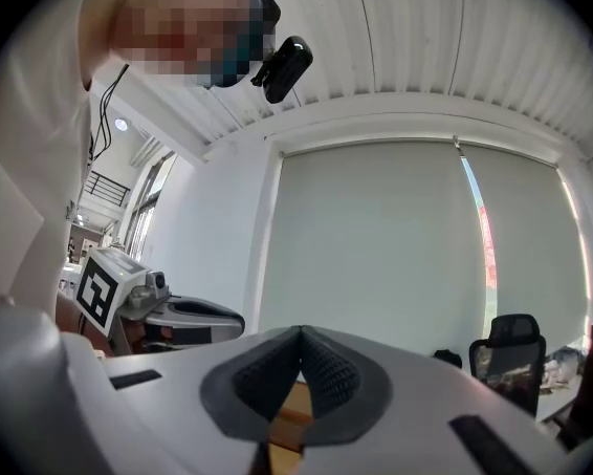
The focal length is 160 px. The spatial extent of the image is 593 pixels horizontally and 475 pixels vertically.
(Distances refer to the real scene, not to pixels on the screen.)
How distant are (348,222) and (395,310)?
75.4cm

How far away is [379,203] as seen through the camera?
3.908 ft

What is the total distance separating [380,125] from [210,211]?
193.8 cm

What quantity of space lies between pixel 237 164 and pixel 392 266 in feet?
6.120

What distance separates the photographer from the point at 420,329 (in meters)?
0.818

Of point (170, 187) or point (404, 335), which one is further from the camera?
point (170, 187)

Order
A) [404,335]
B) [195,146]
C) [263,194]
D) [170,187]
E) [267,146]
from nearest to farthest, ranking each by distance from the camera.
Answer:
[404,335] < [263,194] < [267,146] < [195,146] < [170,187]

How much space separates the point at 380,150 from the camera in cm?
132.7

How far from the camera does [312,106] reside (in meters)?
1.406

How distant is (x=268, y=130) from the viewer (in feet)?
5.212

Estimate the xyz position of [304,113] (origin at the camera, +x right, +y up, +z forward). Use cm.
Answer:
(7.4, 129.2, 143.8)

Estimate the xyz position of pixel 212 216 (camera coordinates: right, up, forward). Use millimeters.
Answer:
(-898, 231, 1583)

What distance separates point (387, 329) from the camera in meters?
0.906

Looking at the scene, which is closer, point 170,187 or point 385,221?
point 385,221

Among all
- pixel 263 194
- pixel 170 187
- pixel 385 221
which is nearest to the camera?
pixel 385 221

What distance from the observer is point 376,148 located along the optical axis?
1.352 metres

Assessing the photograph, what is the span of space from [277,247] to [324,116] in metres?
1.359

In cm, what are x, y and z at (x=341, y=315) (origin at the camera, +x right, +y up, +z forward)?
(32.4, -56.3, 104.9)

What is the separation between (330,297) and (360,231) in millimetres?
562

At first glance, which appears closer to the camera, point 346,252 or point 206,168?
point 346,252

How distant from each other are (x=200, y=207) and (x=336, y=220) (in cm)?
156.4

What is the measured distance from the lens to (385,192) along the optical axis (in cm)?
120.2

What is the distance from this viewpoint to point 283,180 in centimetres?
162.5
